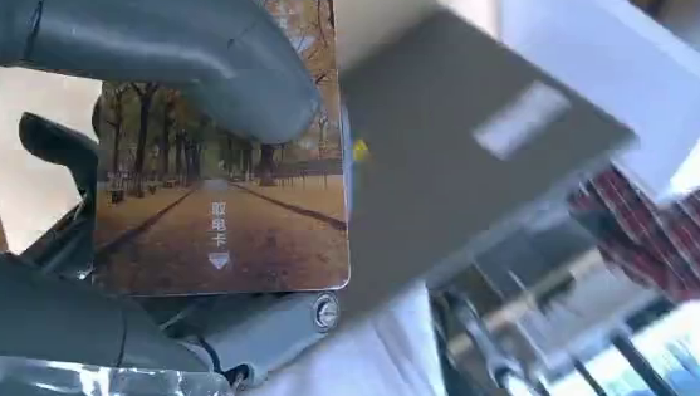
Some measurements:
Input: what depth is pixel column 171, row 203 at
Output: Around 11.7 cm.
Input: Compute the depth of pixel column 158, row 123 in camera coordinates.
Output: Around 12.0 cm.
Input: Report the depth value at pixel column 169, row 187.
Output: Around 11.8 cm.
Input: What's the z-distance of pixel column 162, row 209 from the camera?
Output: Around 11.7 cm.
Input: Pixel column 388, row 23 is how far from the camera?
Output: Around 51.3 cm.
